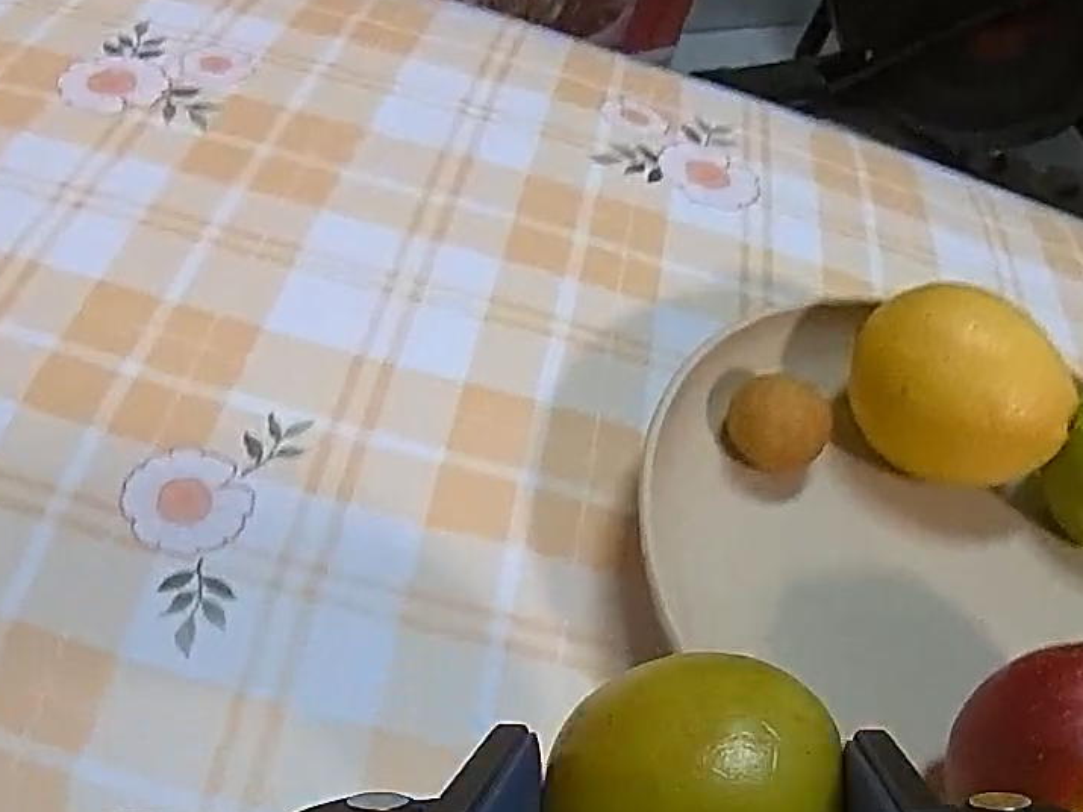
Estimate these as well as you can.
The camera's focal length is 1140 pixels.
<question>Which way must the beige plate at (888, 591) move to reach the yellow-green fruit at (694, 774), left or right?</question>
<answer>left</answer>
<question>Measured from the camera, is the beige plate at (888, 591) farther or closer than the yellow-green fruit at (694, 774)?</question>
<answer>farther</answer>
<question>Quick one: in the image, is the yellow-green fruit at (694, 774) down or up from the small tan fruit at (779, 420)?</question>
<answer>down</answer>
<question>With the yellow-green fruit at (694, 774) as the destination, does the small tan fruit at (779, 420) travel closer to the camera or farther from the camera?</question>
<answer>closer</answer>
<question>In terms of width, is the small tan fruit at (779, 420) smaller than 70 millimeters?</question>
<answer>yes</answer>
